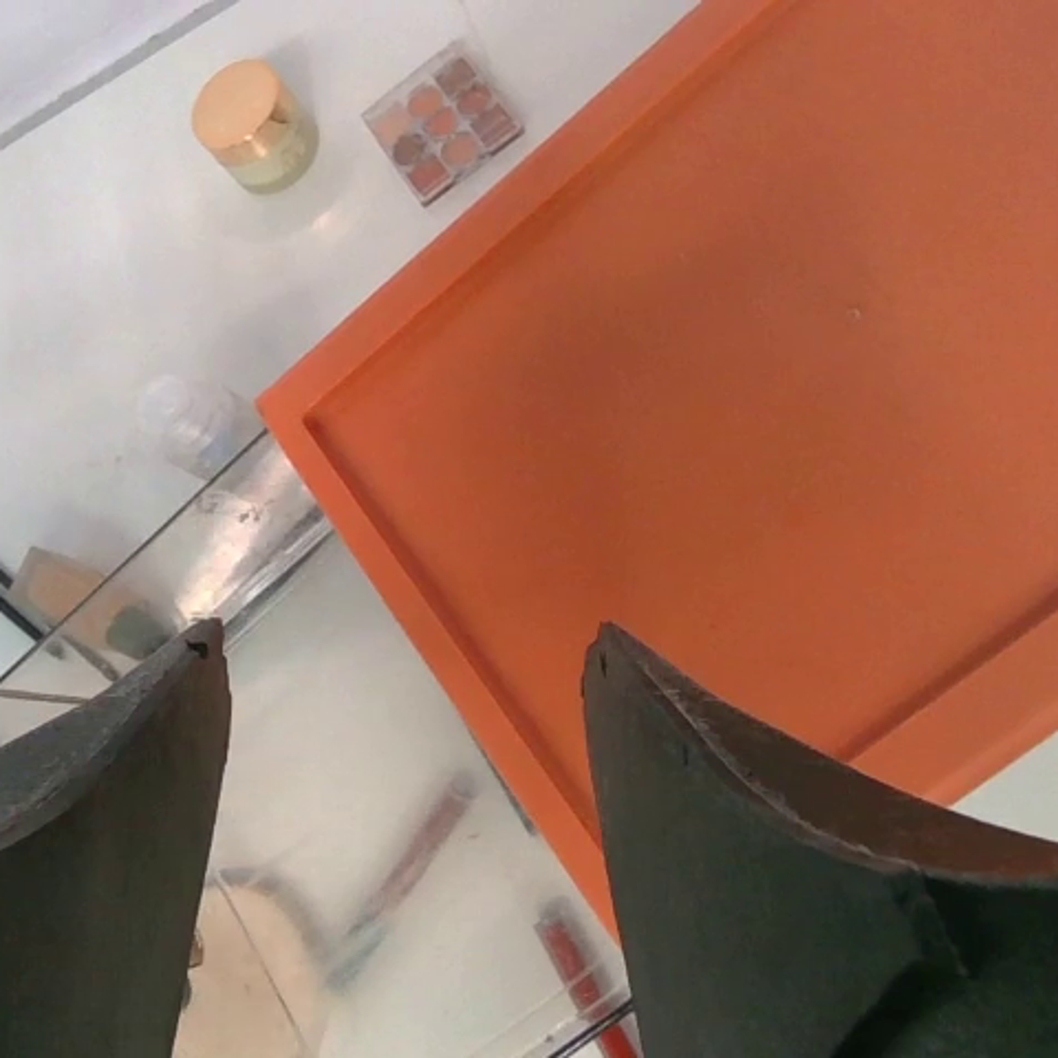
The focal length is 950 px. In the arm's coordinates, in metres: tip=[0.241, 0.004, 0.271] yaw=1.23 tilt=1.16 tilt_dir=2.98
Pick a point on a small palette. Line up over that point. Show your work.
Small palette: pixel (444, 122)
Where the gripper would land: (511, 666)
Offset right in the picture ≈ -0.095 m
Offset up in the picture ≈ 0.307 m
Picture right, in the arm's axes = (cos(yaw), sin(yaw)) = (cos(1.23), sin(1.23)) = (0.334, 0.942)
Picture up, in the arm's axes = (-sin(yaw), cos(yaw)) = (-0.942, 0.334)
Move = offset right * picture right + offset up * picture up = -0.095 * (0.334, 0.942) + 0.307 * (-0.942, 0.334) = (-0.321, 0.013) m
Target = tip + move = (0.241, 0.004) + (-0.321, 0.013) = (-0.080, 0.017) m
Distance to move = sqrt((-0.321)^2 + 0.013^2) = 0.321 m
Lined up before moving (within 0.02 m)? 0.321 >= 0.02, so no
